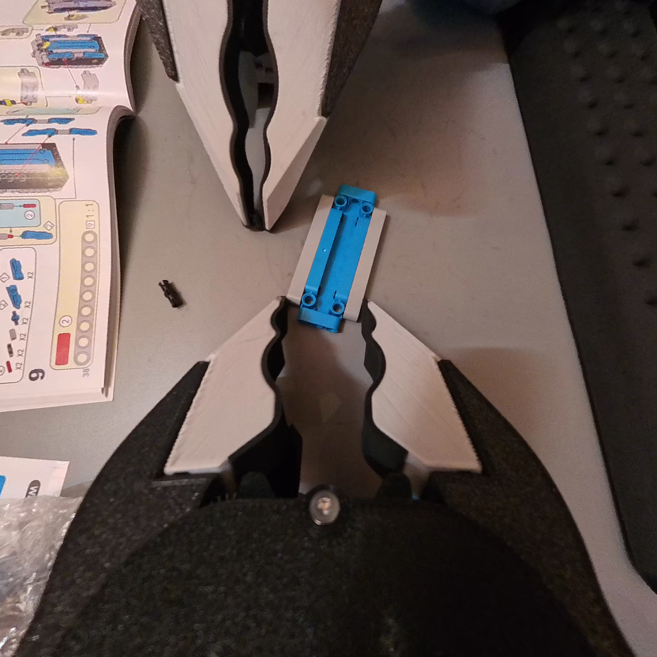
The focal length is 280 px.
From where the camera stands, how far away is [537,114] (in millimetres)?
183

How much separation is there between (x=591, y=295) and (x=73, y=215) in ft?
0.931

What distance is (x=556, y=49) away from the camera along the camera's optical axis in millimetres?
183

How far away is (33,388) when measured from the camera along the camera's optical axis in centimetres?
13.6

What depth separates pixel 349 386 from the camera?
0.145 metres

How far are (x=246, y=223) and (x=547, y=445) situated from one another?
0.199 meters

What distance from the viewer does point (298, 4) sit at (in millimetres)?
94

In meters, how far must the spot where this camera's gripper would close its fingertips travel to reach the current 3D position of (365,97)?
0.154

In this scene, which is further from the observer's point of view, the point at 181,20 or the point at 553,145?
the point at 553,145

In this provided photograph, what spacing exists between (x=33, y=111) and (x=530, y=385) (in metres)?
0.316

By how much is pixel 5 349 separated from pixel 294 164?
17.1 centimetres

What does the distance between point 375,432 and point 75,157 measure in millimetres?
207

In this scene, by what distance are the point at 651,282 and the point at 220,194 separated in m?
0.243

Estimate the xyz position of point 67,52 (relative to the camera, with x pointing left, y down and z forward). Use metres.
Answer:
(0.163, -0.172, 0.172)

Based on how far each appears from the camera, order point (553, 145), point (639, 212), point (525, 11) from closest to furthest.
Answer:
point (639, 212) < point (553, 145) < point (525, 11)

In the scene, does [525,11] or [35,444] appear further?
[525,11]

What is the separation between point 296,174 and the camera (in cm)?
13.5

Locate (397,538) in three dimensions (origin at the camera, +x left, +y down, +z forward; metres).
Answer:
(-0.012, 0.036, 0.047)

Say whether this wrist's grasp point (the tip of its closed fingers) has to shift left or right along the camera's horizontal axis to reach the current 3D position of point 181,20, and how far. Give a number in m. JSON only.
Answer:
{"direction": "left", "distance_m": 0.054}

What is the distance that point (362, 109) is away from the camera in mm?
190

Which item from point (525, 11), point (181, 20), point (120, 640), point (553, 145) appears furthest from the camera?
point (525, 11)

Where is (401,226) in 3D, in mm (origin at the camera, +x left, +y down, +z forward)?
(-45, -62, 169)

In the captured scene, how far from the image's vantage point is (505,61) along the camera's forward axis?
20.6 cm

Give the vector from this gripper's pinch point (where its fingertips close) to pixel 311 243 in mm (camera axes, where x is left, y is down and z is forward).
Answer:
(10, -34, 5)

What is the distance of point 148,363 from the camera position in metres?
0.144

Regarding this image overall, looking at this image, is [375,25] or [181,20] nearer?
[181,20]

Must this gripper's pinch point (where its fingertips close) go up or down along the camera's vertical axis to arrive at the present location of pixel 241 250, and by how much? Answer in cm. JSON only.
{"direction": "up", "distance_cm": 3.1}
